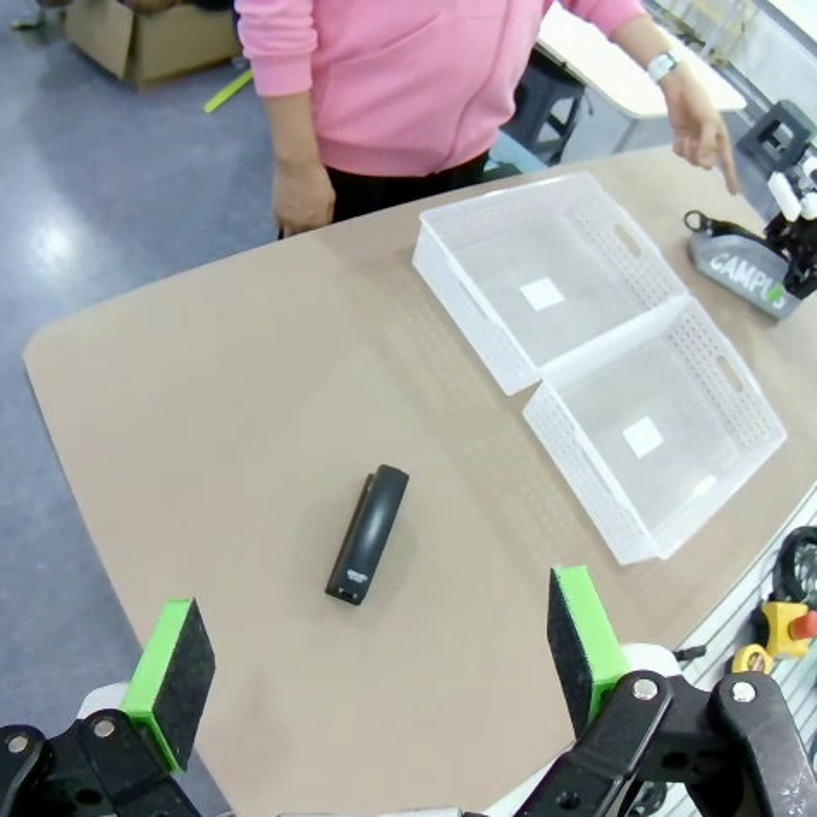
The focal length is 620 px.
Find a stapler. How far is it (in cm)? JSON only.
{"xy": [365, 535], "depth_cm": 51.1}
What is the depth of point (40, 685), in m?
1.205
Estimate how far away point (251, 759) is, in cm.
45.4
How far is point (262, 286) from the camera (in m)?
0.648
